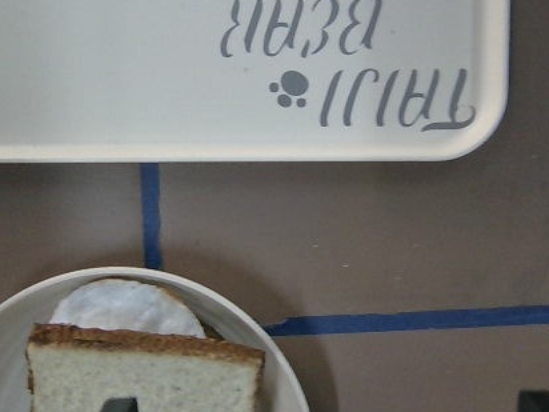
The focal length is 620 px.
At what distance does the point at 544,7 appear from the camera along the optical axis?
12.46 inches

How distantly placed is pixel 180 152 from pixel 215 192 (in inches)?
1.10

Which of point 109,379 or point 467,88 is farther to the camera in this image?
point 467,88

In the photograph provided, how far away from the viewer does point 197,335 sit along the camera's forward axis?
315 mm

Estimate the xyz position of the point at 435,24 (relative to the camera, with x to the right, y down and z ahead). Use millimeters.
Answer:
(83, -94, 317)

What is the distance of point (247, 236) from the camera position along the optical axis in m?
0.332

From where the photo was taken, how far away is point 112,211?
0.333 meters

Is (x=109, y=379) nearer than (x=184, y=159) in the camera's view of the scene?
Yes

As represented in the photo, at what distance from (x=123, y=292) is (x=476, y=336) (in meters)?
0.186

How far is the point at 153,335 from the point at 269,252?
7.5 centimetres

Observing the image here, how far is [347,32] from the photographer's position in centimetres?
31.9

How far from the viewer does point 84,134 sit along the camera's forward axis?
1.074 ft

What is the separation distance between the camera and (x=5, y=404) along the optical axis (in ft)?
1.106

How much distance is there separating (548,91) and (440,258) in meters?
0.103

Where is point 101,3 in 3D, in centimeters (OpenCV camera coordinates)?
(-9.0, -10.6, 32.1)

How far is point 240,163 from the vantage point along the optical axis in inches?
12.93

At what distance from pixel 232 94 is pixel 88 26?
3.29 inches

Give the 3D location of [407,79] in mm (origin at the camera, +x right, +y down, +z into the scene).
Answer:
(69, -66, 320)

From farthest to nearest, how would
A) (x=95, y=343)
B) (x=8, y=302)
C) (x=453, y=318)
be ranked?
(x=453, y=318)
(x=8, y=302)
(x=95, y=343)

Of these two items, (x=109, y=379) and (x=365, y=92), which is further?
(x=365, y=92)

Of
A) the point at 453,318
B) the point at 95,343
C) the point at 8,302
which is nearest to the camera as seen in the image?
the point at 95,343

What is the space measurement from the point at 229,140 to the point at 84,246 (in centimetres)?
9.7

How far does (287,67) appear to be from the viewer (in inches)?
12.65
